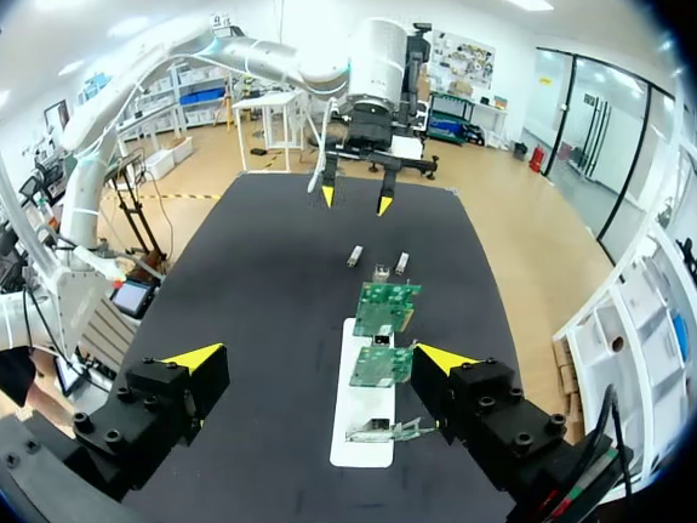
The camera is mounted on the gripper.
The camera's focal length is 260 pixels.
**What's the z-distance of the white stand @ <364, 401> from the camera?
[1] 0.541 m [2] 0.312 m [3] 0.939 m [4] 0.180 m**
[2] 0.312 m

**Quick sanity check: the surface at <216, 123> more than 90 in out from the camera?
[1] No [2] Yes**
[2] Yes

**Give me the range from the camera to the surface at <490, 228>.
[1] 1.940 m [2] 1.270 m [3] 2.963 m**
[1] 1.940 m

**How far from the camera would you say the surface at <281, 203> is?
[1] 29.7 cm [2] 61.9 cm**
[2] 61.9 cm

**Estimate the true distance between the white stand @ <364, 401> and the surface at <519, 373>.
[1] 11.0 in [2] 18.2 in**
[1] 11.0 in

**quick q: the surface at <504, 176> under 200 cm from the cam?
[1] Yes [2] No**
[2] No

